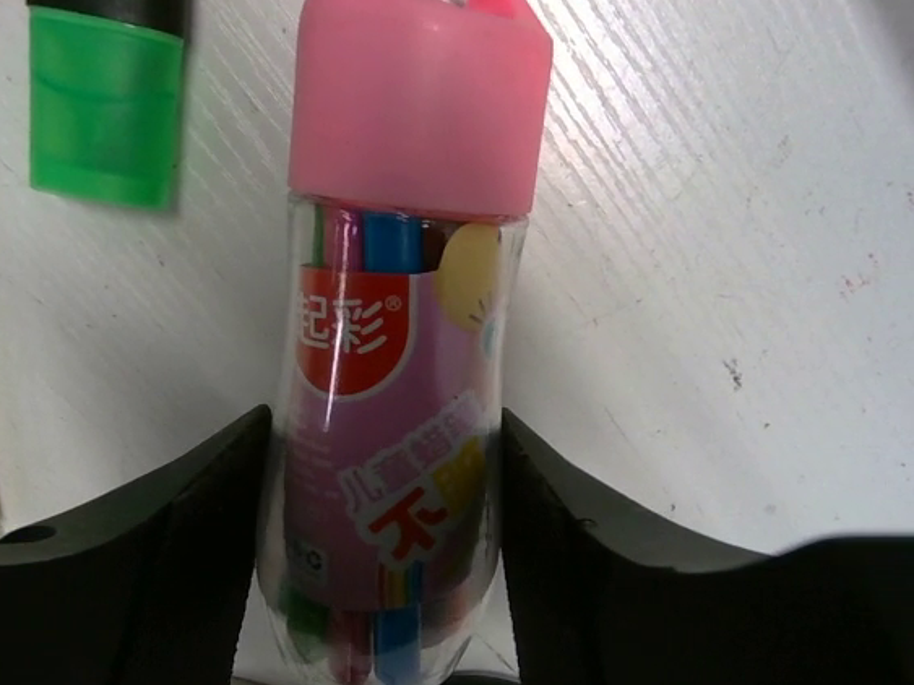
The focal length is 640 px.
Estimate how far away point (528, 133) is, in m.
0.12
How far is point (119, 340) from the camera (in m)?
0.14
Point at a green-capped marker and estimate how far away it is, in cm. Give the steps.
Location: (109, 15)
Edge pixels: (31, 81), (181, 81)
Apparent size = 181 - 31 = 150 px
Real size ≈ 2.6 cm
Distance from the camera = focal length * real size / apparent size = 640 * 2.6 / 150 = 11.1 cm
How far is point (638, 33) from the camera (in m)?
0.12
